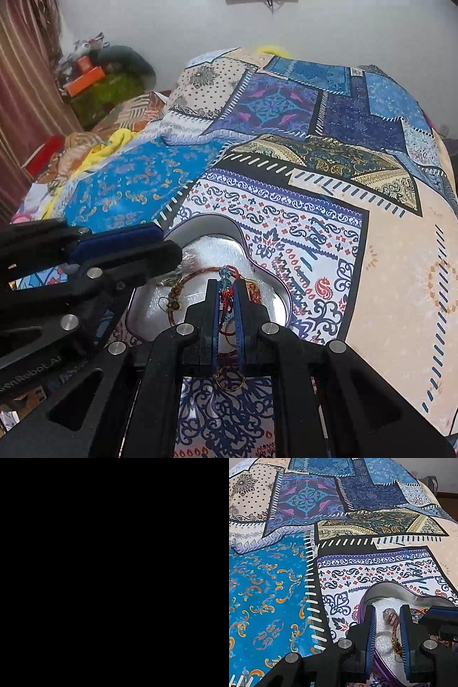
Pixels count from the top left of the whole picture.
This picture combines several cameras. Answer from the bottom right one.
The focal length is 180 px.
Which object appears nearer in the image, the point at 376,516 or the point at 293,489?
the point at 376,516

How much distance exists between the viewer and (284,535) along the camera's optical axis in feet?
1.030

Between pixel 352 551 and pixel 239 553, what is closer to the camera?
pixel 352 551

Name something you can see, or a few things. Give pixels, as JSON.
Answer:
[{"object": "ring", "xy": [389, 614]}]

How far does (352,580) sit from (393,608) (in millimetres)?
63

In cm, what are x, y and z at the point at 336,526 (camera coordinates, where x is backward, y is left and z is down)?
(-30.1, 1.3, -8.0)

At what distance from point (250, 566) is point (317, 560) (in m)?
0.113

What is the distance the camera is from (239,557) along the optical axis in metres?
0.293

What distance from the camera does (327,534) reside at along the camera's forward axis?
0.270m

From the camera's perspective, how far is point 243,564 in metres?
0.257

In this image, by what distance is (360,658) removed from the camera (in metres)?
0.075

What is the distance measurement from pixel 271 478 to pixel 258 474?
0.161 feet

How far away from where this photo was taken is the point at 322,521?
0.348 metres

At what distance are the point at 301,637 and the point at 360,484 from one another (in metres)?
0.530

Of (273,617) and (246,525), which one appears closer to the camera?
(273,617)

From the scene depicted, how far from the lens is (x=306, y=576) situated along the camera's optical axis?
0.696ft

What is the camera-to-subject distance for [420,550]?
9.72 inches

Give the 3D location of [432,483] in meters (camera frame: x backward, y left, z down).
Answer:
(-1.263, -0.740, -0.796)
